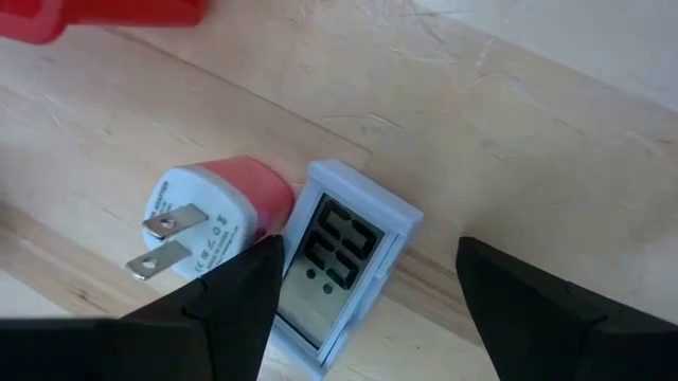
In terms of the image's left and right, which way does the red-and-white plug go to reach the red basket seen at (36,20)? -> left
How must the small digital clock seen at (354,222) translate in the camera frame (left/right, up/down, forward/back) to arrive where the red basket seen at (36,20) is? Roughly is fine. -> left 0.07m, then up 0.04m, then back 0.03m
Is the small digital clock slimmer than 0.02m? (Y/N) -> N
As the frame is displayed, does the red-and-white plug sit down or up from the red basket seen at (36,20)? -> down
